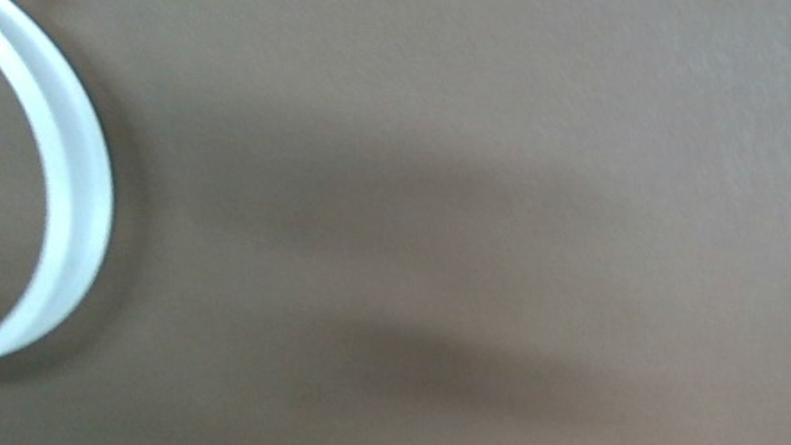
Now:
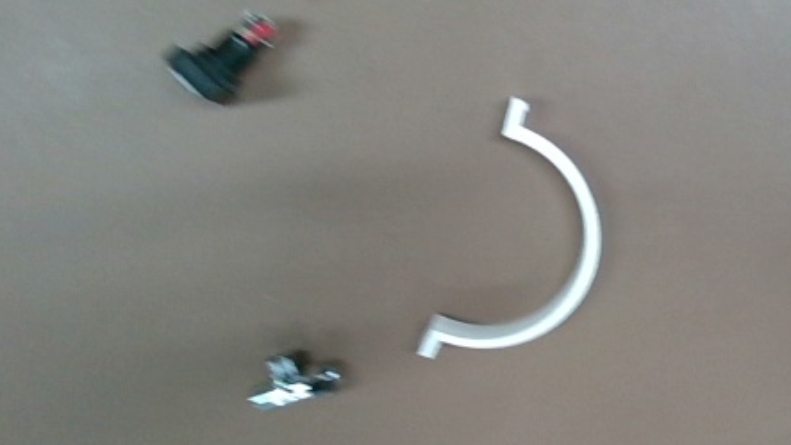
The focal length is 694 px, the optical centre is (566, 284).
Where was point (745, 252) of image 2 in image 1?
[365, 389]
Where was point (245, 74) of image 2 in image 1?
out of view
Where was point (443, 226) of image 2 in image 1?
out of view
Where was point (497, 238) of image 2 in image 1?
out of view
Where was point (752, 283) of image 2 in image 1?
[364, 444]
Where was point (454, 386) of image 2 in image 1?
out of view
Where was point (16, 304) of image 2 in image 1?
out of view
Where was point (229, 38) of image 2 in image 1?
out of view
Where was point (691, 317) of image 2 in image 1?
out of view
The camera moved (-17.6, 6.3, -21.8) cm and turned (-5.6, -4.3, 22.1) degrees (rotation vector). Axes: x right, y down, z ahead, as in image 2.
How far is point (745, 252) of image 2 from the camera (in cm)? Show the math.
Same point in image 1: (365, 389)
Lens distortion: small
Without the rotation = (365, 389) rotated by (5.6, 4.3, -22.1) degrees = (461, 377)
Parallax in x = 461 − 745 = -284 px
Pixels from centre = 461 − 566 = -105 px
Depth = (focal length × move right − pixels from centre × move ahead) ÷ parallax = (694 × (-17.6) − (-105) × (-21.8)) ÷ (-284) = (-12214.4 − 2289) ÷ (-284) = -14503.4 ÷ (-284) = 51.1 cm
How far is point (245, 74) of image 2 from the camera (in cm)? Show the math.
Same point in image 1: out of view, so can't triangulate
Estimated depth ≈ 44.8 cm
